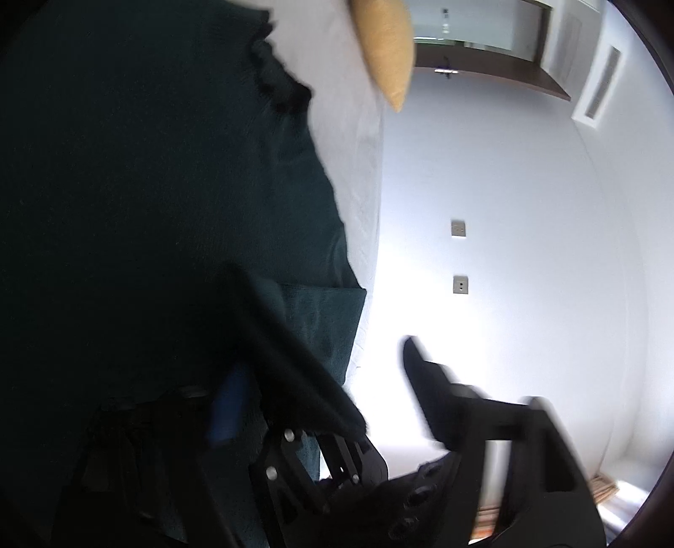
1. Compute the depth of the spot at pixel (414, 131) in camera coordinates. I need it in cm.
178.0 centimetres
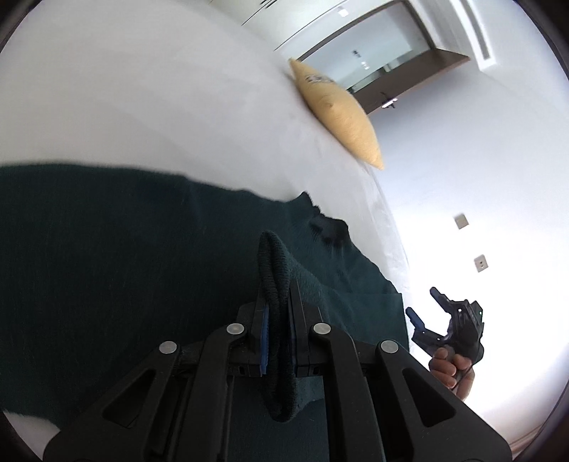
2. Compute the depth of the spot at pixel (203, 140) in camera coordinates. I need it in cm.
20.3 centimetres
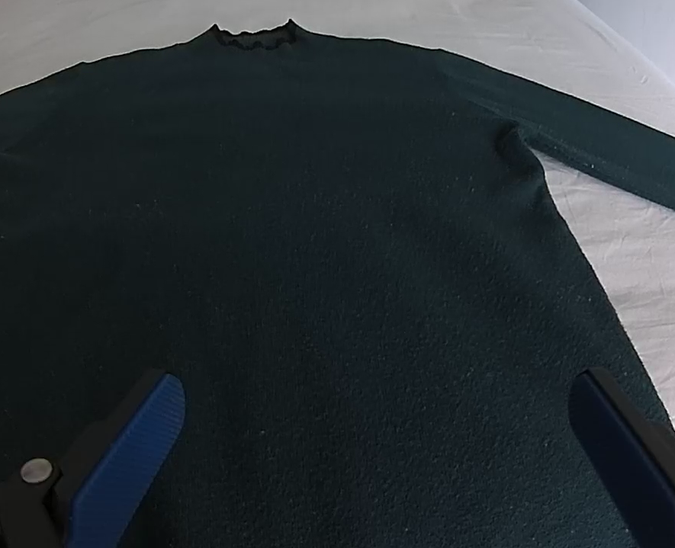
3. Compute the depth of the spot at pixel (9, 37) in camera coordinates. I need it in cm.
48.4 centimetres
